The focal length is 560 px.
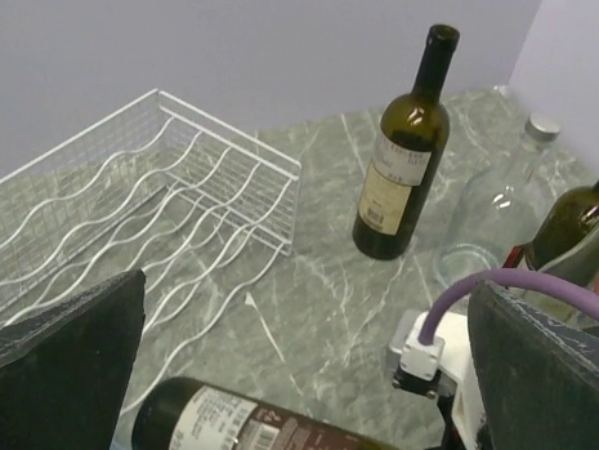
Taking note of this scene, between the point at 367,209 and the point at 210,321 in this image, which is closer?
the point at 210,321

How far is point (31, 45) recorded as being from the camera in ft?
2.063

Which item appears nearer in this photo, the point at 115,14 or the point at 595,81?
the point at 115,14

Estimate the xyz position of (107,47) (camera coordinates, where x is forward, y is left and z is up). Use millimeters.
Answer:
(666, 226, 211)

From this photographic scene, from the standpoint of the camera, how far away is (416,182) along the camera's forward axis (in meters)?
0.596

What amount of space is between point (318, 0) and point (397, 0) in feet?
0.428

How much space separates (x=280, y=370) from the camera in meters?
0.578

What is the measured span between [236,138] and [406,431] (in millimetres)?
482

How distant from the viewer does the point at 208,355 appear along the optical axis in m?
0.583

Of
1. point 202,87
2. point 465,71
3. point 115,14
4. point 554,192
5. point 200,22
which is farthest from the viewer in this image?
point 465,71

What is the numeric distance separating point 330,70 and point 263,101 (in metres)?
0.112

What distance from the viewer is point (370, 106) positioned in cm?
92.4

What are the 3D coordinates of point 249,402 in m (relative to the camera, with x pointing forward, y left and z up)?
(0.415, 0.037, -0.131)

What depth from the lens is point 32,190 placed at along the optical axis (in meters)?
0.716

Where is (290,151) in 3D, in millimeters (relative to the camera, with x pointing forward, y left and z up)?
(826, 12, 109)

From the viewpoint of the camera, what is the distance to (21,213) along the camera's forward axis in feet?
2.254

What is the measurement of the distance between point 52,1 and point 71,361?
0.609m

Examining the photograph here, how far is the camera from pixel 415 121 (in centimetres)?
55.6

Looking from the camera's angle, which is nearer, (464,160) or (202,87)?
(202,87)

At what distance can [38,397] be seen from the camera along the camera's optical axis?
9.4 centimetres

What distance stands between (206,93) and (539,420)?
2.377 ft

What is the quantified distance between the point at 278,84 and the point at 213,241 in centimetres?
26.9

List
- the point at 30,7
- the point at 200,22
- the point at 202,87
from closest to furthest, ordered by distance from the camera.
the point at 30,7
the point at 200,22
the point at 202,87
